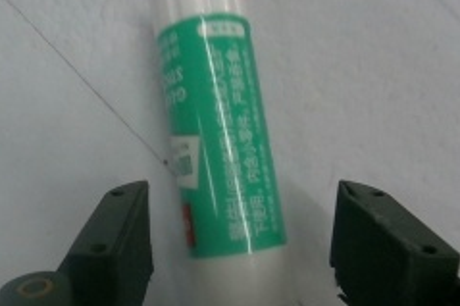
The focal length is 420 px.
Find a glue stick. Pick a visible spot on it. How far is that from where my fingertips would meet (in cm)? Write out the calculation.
Where the fingertips would meet: pixel (238, 214), depth ≈ 11.2 cm
Glue stick: pixel (222, 149), depth ≈ 10.2 cm
Forward = object depth - fingertip depth = 10.2 - 11.2 = -1.0 cm
Right of the fingertips ≈ -0.5 cm
Down from the fingertips ≈ -1.6 cm
Distance = √(forward² + right² + down²) = √((-1.0)² + (-0.5)² + (-1.6)²) = 2.0 cm
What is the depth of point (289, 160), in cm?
12.5
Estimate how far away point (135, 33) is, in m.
0.125
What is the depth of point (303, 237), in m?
0.125
